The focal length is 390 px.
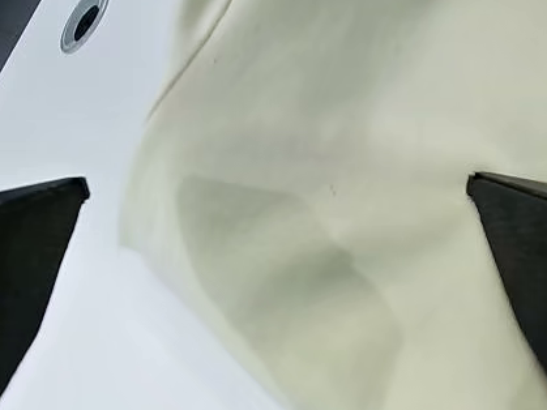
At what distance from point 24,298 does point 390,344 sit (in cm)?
8.7

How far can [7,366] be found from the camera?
79mm

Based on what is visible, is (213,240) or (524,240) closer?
(524,240)

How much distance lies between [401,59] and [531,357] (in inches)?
3.39

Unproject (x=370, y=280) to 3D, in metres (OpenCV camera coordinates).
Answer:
(0.027, 0.021, 0.112)

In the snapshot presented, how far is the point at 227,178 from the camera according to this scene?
4.99 inches

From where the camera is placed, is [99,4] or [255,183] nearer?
[255,183]

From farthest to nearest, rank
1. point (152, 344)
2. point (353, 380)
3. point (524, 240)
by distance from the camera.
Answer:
1. point (152, 344)
2. point (353, 380)
3. point (524, 240)

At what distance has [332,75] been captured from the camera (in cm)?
11.7

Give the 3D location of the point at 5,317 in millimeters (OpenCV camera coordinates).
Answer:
(-49, 21, 78)

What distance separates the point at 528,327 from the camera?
82 millimetres

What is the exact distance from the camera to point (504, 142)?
104 mm

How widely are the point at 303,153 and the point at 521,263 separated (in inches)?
2.50

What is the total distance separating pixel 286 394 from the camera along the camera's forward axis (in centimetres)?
12.1

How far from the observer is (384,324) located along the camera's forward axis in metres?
0.111

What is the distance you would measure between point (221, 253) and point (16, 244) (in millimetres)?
59

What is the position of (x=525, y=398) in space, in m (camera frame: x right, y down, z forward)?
(0.055, 0.042, 0.085)

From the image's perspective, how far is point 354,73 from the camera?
115mm

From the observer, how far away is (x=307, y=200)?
4.49 inches

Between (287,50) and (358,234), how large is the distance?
0.066 m

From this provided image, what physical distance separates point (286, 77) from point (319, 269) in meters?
0.061

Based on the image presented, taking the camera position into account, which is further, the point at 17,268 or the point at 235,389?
the point at 235,389

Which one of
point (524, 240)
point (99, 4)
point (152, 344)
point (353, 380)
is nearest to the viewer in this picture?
point (524, 240)
